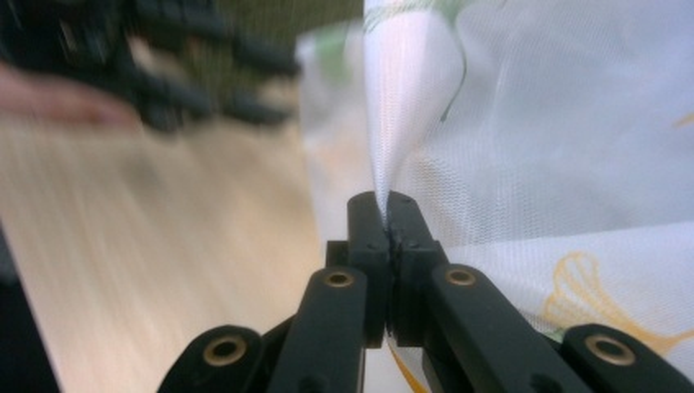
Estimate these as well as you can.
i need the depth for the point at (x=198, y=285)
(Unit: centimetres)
23.6
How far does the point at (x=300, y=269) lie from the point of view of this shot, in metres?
0.237
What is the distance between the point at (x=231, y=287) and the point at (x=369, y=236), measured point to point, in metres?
0.175
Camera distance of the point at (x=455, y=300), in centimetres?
6.5
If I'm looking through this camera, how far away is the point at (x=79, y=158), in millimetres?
288
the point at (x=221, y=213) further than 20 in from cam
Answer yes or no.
no
